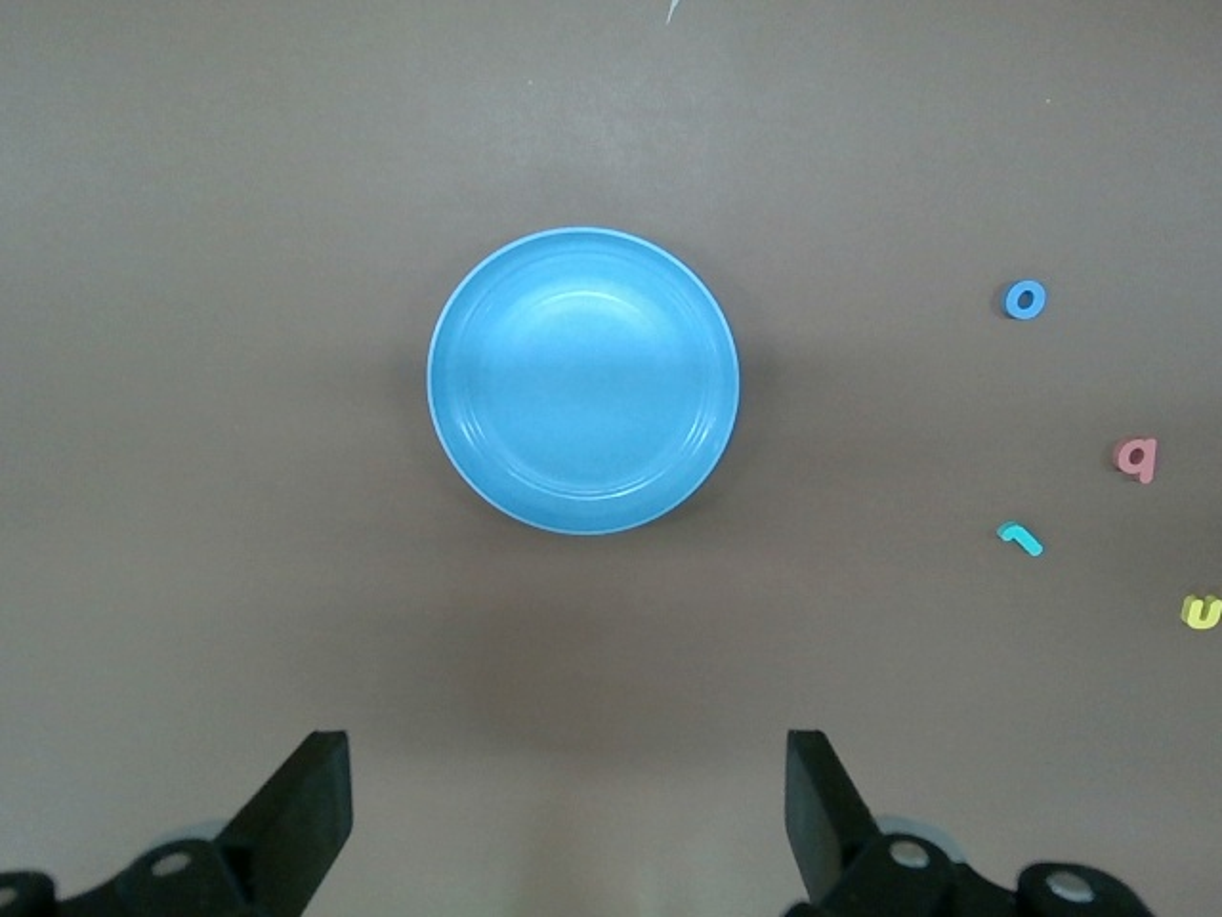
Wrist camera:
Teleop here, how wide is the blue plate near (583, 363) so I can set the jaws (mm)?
197 mm

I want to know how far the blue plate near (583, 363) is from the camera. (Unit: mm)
485 mm

